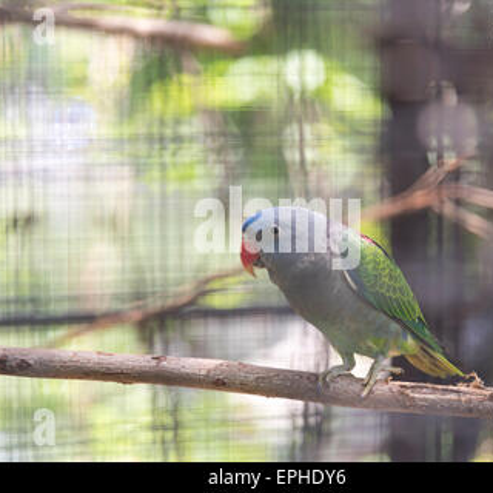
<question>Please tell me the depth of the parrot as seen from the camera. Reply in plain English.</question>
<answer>Looks like 825 millimetres.</answer>
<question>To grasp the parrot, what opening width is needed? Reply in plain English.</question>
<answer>About 90 millimetres, judging by the image.</answer>
